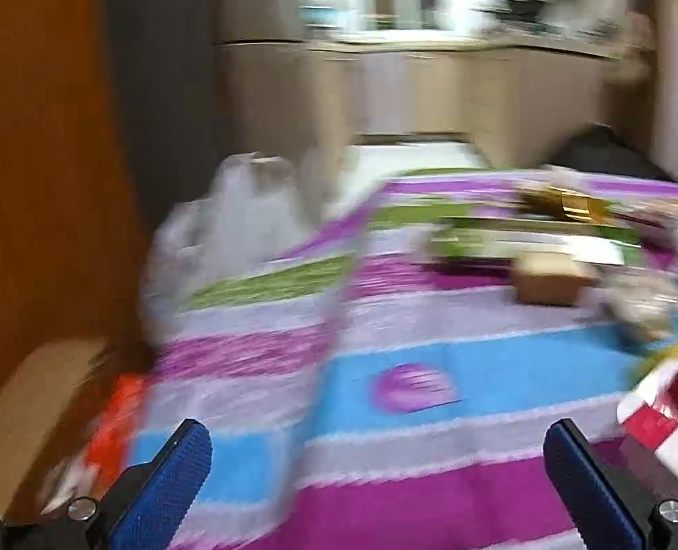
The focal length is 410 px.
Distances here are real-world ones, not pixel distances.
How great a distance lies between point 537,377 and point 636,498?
0.480 ft

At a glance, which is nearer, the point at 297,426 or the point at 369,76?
the point at 297,426

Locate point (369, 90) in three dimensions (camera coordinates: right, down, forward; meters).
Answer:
(0.206, -1.391, 2.888)

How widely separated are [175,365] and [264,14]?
79.2cm

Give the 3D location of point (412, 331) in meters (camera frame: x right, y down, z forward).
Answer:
(0.045, 0.034, 0.247)

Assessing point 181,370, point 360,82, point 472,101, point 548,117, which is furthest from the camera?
point 360,82

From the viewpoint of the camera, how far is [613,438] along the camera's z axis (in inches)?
6.05

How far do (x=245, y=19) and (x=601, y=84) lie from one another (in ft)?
4.695

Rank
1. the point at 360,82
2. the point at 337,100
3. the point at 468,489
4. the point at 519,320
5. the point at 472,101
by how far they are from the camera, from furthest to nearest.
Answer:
1. the point at 360,82
2. the point at 472,101
3. the point at 337,100
4. the point at 519,320
5. the point at 468,489

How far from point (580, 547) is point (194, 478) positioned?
150mm

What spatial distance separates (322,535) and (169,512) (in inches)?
3.84

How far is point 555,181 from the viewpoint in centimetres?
40.1

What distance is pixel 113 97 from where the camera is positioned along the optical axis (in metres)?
0.679

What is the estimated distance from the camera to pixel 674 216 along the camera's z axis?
27.4cm

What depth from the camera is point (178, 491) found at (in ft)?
0.280

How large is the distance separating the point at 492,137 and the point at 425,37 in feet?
4.449

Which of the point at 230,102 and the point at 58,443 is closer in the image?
the point at 58,443

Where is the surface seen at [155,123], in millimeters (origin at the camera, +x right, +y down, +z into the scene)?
(-384, -317, 755)

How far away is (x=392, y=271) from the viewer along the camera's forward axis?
0.310 meters

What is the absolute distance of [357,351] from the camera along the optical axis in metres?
0.239

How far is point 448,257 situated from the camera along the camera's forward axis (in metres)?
0.287

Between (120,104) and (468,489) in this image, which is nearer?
(468,489)

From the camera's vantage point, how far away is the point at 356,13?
2930 millimetres
